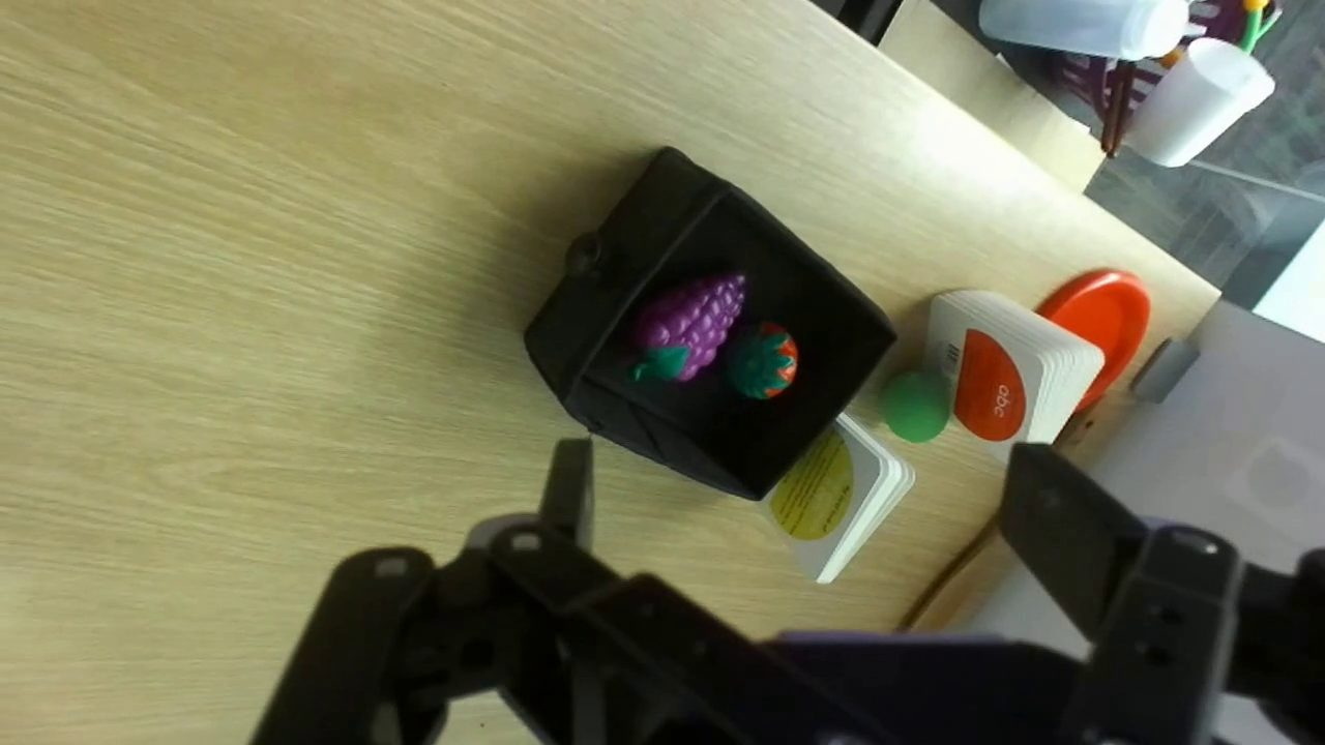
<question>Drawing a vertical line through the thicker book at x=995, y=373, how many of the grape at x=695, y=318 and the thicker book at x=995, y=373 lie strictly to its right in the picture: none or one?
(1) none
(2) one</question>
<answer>(1)</answer>
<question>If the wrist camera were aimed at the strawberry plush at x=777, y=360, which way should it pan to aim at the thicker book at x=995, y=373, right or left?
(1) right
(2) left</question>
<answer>(1)</answer>
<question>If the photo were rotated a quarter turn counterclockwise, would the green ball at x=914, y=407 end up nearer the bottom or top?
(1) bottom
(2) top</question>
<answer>(2)</answer>
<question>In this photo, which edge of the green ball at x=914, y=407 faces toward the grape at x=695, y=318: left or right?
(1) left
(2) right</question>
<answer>(1)</answer>
